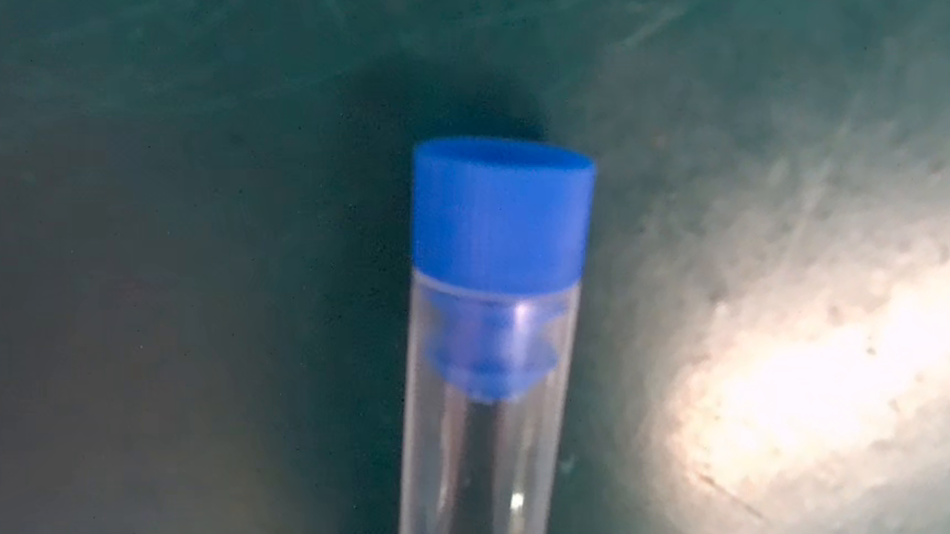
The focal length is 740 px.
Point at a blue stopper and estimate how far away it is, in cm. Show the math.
Pixel: (504, 196)
Edges: (413, 212), (587, 222)
Apparent size = √((587 − 413)² + (222 − 212)²) = 174 px
Real size ≈ 1.5 cm
Distance = focal length × real size / apparent size = 740 × 1.5 / 174 = 6.4 cm
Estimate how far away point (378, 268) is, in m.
0.075
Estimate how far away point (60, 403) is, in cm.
8.0
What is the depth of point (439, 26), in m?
0.067
